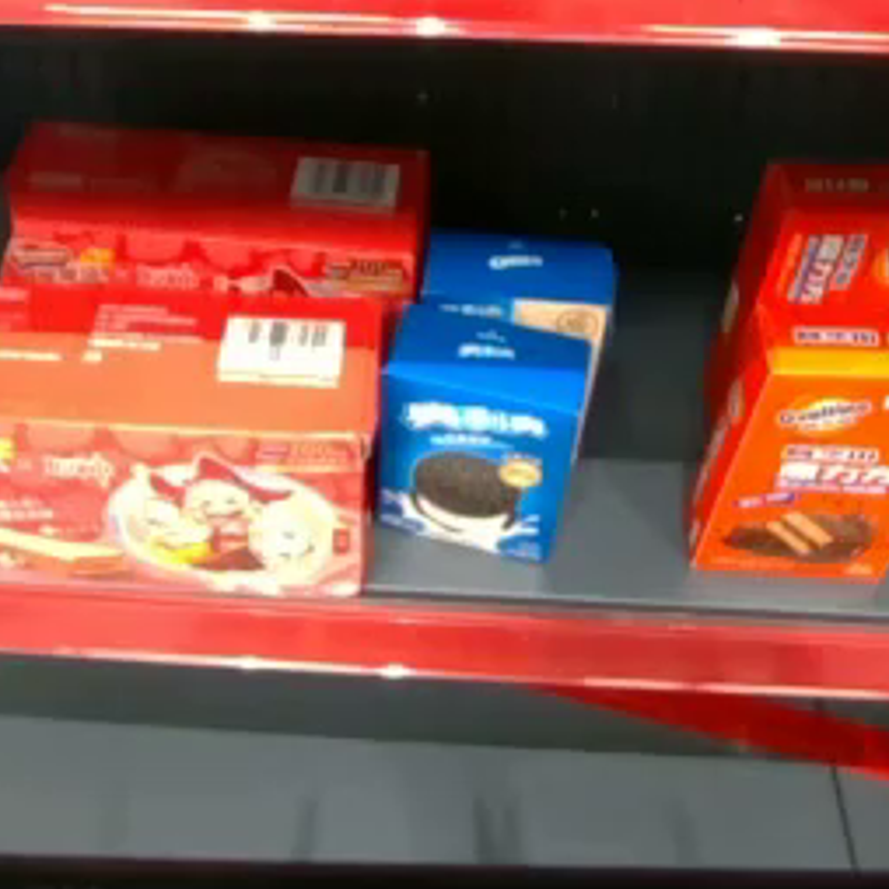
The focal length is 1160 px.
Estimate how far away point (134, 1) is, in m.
0.311
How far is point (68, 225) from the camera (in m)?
0.573
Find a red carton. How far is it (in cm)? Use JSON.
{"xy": [155, 460], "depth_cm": 51.7}
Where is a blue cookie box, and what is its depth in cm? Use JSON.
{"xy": [481, 372], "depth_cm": 53.5}
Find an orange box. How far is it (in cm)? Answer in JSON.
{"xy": [831, 456], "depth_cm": 52.9}
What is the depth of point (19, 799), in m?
0.906
